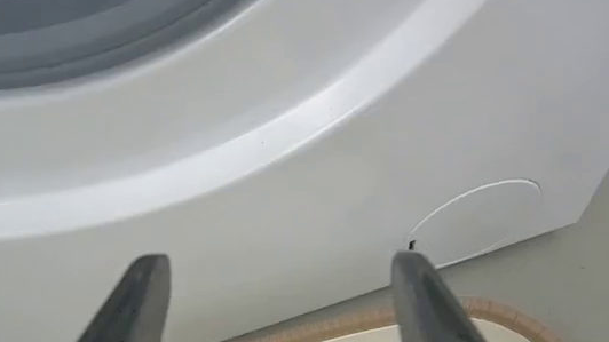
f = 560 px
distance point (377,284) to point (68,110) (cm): 29.2
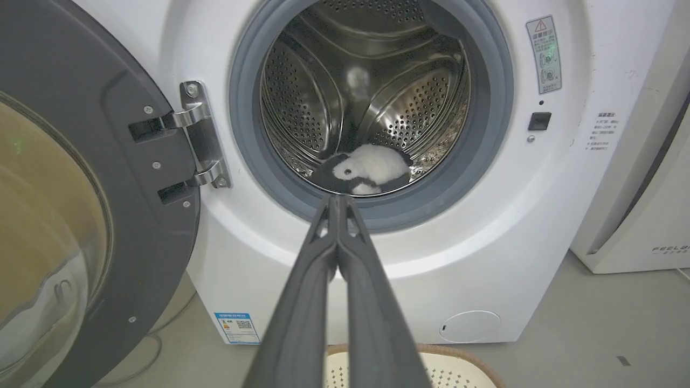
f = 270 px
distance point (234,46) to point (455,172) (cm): 32.0
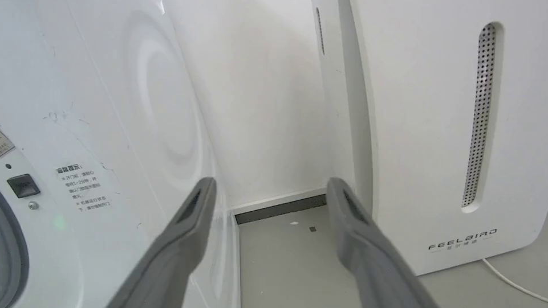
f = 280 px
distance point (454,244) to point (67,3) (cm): 69.9
